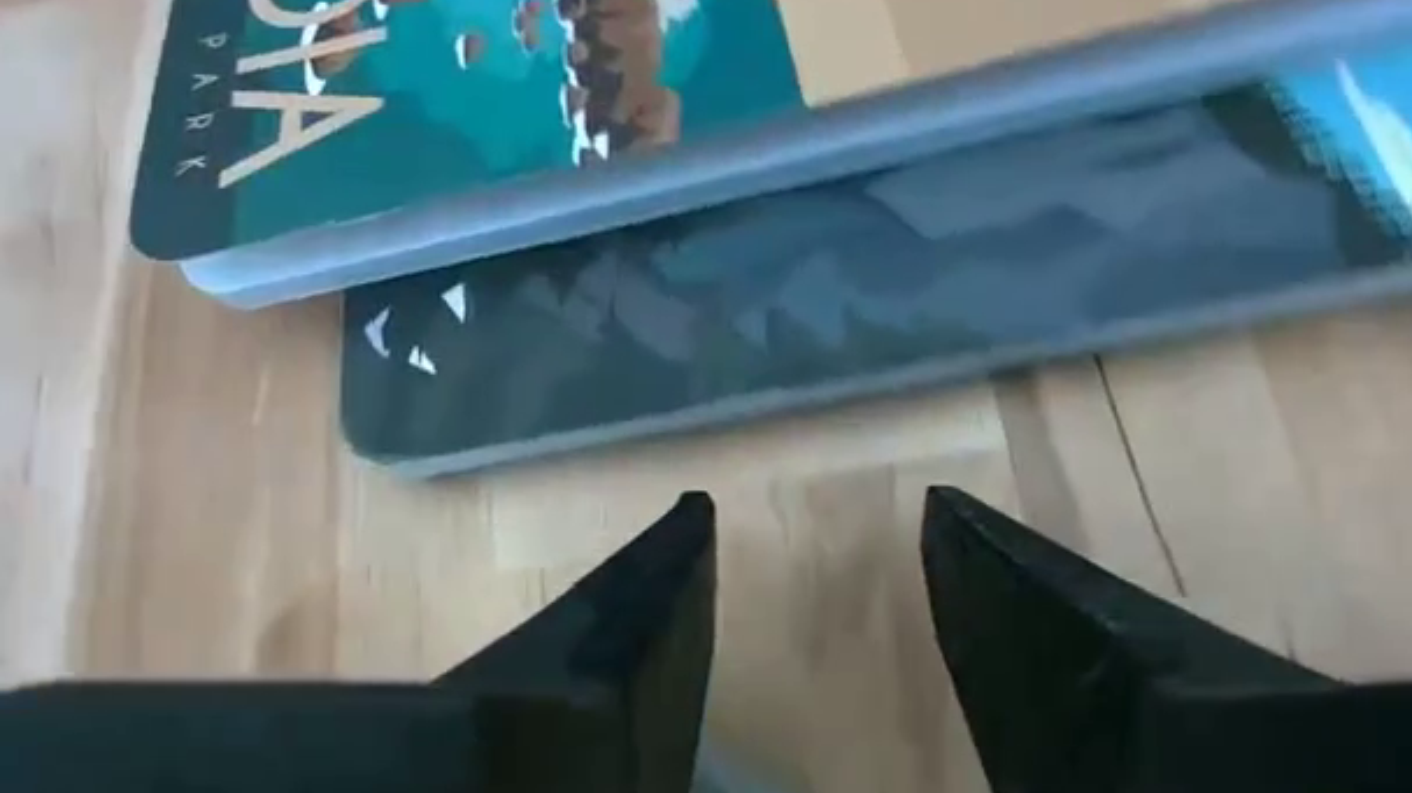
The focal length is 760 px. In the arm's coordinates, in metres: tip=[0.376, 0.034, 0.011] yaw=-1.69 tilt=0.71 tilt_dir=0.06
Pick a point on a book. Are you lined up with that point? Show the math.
Book: pixel (1268, 198)
Going straight down, the gripper lands at: (829, 535)
Gap right in the picture ~ 0.073 m
Gap up in the picture ~ 0.050 m
Picture right, in the arm's axes = (cos(yaw), sin(yaw)) = (cos(-1.69), sin(-1.69)) = (-0.119, -0.993)
Picture up, in the arm's axes = (-sin(yaw), cos(yaw)) = (0.993, -0.119)
Move = gap right * picture right + gap up * picture up = 0.073 * (-0.119, -0.993) + 0.050 * (0.993, -0.119) = (0.041, -0.078) m
New position = tip + move = (0.376, 0.034) + (0.041, -0.078) = (0.417, -0.044) m
Length of the move = sqrt(0.041**2 + (-0.078)**2) = 0.088 m
Lined up (within 0.02 m)? 0.088 >= 0.02, so no
